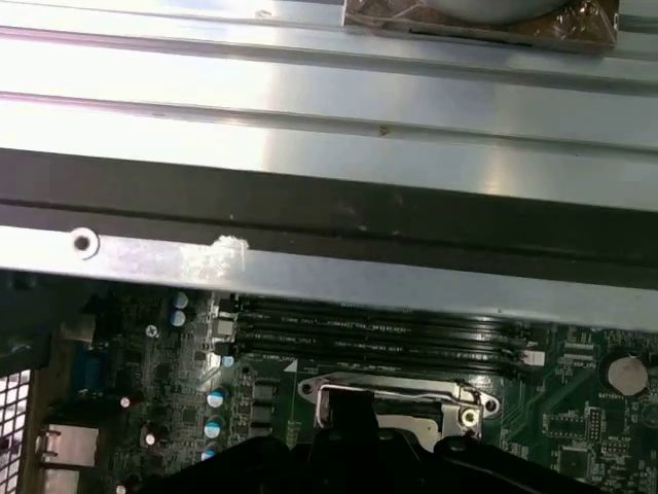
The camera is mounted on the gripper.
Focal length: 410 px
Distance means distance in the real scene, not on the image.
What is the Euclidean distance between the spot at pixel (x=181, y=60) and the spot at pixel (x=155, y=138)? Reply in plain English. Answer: 5.0 cm
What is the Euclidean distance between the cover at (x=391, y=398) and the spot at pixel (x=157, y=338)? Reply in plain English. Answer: 12.3 cm
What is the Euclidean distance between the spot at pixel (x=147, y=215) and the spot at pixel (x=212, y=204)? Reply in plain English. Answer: 1.0 cm
